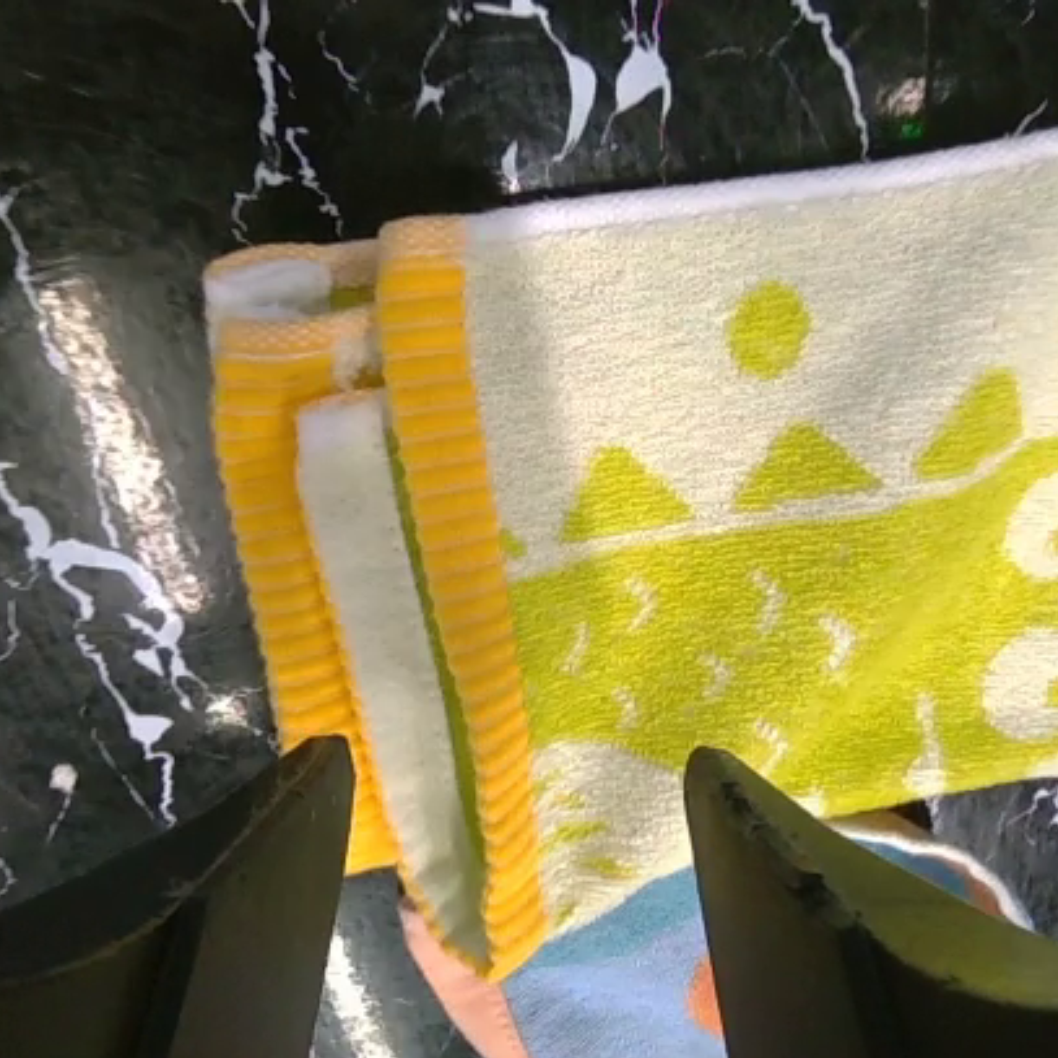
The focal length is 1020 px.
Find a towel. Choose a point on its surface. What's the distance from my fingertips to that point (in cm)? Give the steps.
Where the fingertips would meet: at (518, 765), depth ≈ 14.9 cm
Towel: at (905, 479), depth ≈ 18.0 cm
Ahead = object depth - fingertip depth = 18.0 - 14.9 = 3.1 cm
Right of the fingertips ≈ 6.8 cm
Down from the fingertips ≈ -4.7 cm
Total distance = √(ahead² + right² + down²) = √(3.1² + 6.8² + (-4.7)²) = 8.8 cm
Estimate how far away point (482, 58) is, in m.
0.155
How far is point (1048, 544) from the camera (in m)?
0.201
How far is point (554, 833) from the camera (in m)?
0.189
